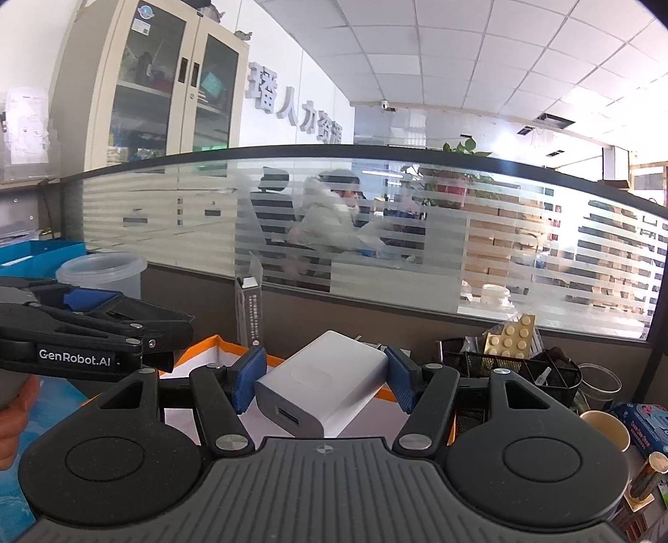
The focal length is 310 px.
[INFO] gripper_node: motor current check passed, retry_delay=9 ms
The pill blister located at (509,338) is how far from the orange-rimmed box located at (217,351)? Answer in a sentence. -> A string stretched from the orange-rimmed box located at (217,351) to the pill blister located at (509,338) would measure 38.8 cm.
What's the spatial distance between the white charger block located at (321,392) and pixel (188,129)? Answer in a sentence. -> The distance of the white charger block located at (321,392) from pixel (188,129) is about 125.3 cm.
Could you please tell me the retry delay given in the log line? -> 9 ms
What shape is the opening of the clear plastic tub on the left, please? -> Round
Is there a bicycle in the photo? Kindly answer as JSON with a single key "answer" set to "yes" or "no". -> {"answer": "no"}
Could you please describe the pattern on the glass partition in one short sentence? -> The glass partition has frosted horizontal stripes across it.
